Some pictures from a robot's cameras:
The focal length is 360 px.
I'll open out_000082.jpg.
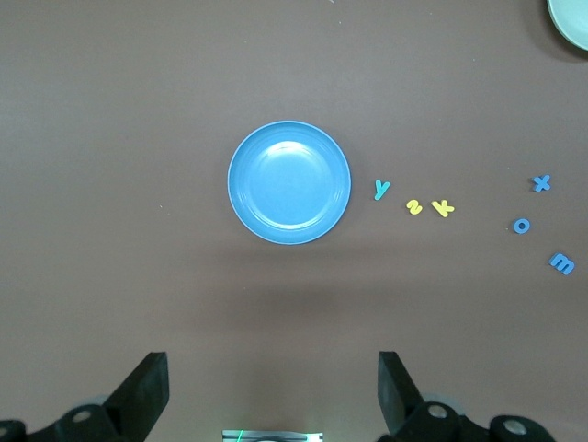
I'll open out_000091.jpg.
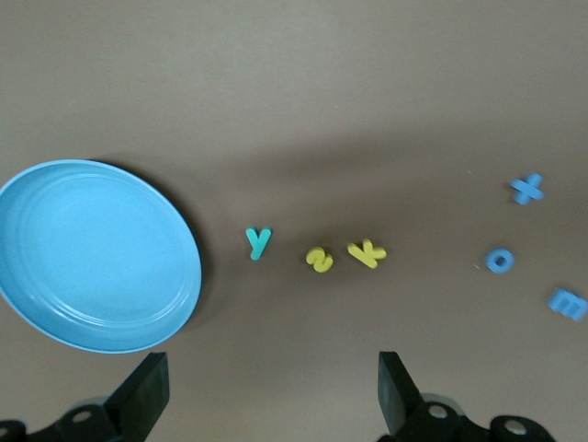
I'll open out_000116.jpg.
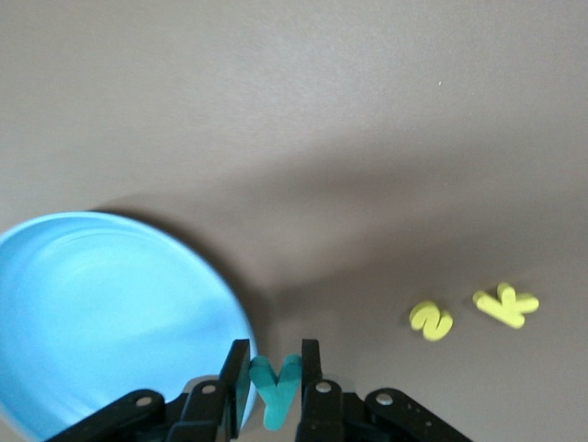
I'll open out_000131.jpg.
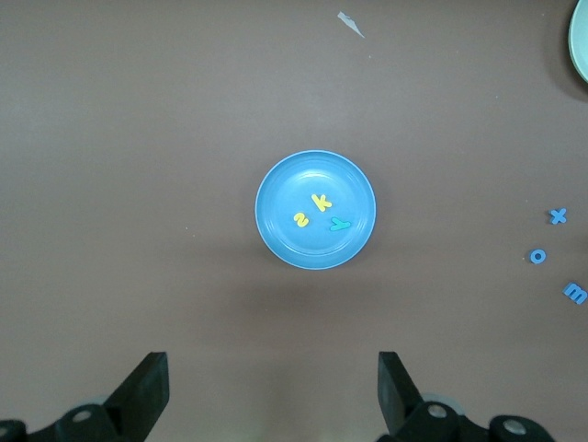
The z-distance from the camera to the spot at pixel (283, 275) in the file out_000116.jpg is twenty-three centimetres.
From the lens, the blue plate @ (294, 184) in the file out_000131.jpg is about fifty-nine centimetres away.
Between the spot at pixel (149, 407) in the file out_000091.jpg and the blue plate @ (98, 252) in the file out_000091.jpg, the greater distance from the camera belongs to the blue plate @ (98, 252) in the file out_000091.jpg.
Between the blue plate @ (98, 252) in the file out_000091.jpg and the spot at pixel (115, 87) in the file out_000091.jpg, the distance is fifteen centimetres.
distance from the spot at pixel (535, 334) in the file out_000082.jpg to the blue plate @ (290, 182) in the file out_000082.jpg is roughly fifty centimetres
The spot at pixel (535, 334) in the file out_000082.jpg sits sixty-two centimetres from the camera.
